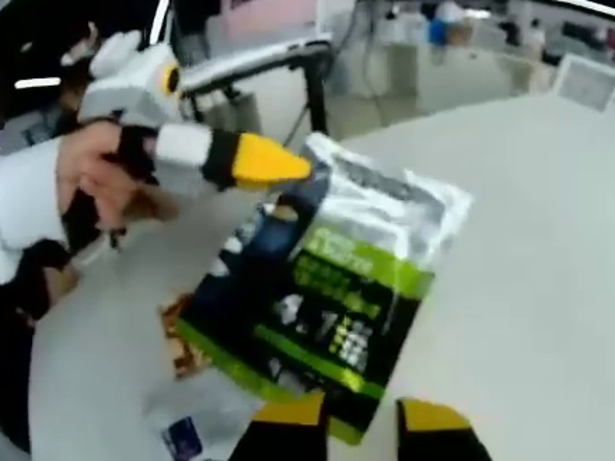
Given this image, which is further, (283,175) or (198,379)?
(283,175)

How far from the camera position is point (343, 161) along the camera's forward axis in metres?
0.19

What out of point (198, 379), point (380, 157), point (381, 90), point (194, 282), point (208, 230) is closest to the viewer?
point (198, 379)

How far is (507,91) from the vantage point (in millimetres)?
1745

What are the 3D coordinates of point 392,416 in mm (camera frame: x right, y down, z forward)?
(35, 82, 109)

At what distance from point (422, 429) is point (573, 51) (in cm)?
449.4

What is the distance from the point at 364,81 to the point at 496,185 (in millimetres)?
3242

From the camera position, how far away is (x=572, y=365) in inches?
3.76

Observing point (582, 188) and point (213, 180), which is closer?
point (213, 180)

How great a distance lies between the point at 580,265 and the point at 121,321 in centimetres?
34.4

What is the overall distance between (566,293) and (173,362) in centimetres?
24.9

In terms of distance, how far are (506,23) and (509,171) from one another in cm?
382.9

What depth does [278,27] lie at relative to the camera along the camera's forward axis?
1.088 ft

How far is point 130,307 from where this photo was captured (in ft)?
0.67

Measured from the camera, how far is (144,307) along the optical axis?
0.654ft

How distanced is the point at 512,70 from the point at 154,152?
2461 mm

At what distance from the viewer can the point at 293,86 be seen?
5.249 ft

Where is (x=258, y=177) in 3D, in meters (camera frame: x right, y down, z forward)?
(-0.030, -0.032, 0.176)

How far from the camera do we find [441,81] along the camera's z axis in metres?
2.14

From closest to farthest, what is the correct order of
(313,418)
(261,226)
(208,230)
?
1. (313,418)
2. (261,226)
3. (208,230)

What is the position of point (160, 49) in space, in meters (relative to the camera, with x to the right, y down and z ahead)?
(-0.112, -0.130, 0.167)

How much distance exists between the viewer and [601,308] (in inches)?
4.38

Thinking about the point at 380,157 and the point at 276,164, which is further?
the point at 380,157
